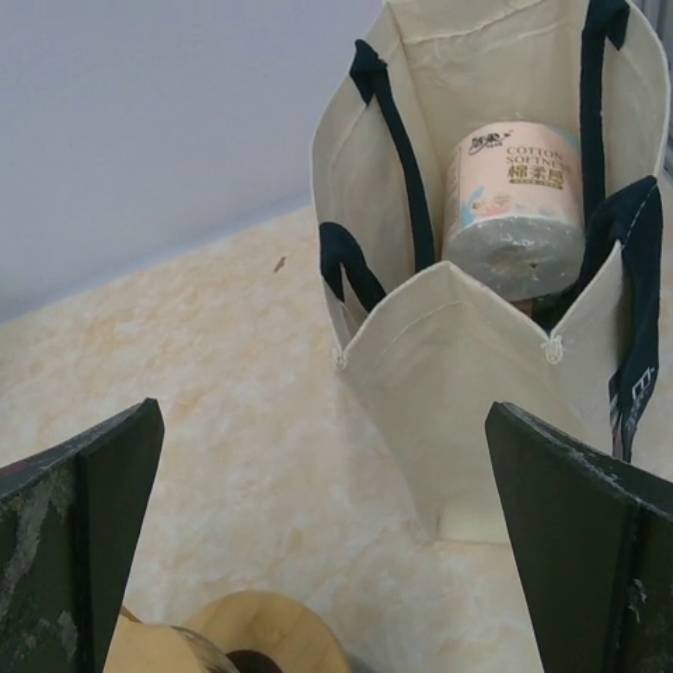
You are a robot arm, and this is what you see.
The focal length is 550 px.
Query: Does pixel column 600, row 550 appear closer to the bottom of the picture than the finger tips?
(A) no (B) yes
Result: B
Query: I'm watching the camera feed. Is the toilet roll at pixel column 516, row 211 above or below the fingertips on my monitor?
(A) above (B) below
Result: A
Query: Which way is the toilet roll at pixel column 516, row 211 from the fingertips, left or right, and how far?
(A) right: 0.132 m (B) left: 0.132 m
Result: A
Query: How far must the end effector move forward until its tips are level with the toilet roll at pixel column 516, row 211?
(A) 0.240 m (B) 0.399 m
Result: A
